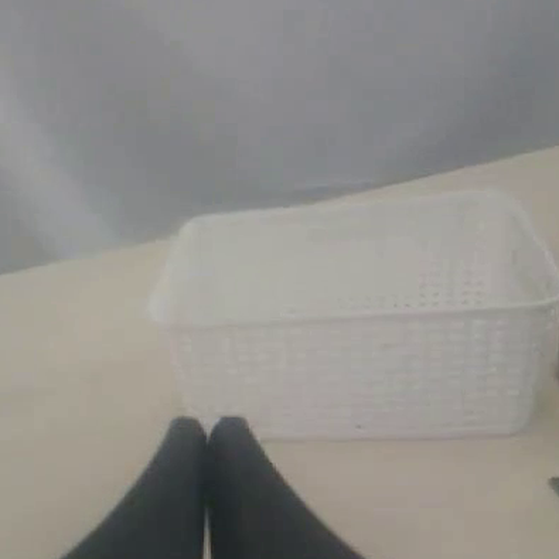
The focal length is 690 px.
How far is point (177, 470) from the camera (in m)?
0.09
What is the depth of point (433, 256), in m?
0.47
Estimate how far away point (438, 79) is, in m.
0.84
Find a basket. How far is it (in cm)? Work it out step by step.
Location: (389, 319)
Edge pixels: (162, 326), (557, 309)
Apparent size = √((557 - 162)² + (326 - 309)²) = 395 px
Actual size ≈ 19.3 cm
Distance = focal length × actual size / apparent size = 690 × 19.3 / 395 = 33.7 cm
